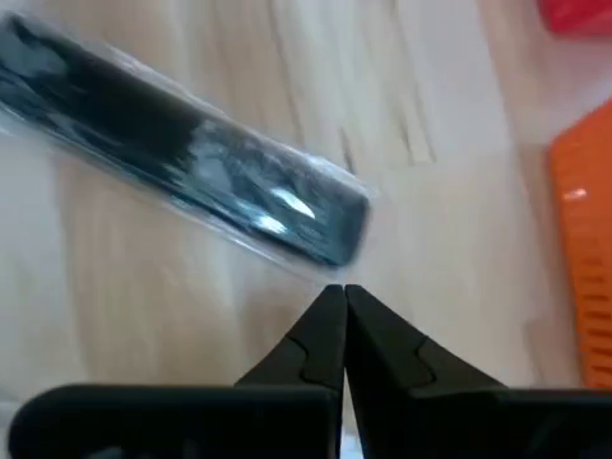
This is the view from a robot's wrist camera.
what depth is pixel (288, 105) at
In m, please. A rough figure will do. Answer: The camera is 0.14 m from pixel (288, 105).
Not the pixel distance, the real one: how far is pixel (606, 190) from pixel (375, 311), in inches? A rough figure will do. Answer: Just about 5 in.
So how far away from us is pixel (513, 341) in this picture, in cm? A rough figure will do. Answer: It's 16 cm away.
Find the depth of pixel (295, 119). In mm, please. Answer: Maybe 143 mm.
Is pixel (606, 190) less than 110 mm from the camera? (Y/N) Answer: N.
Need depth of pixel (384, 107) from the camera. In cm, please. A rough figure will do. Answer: Close to 16 cm.
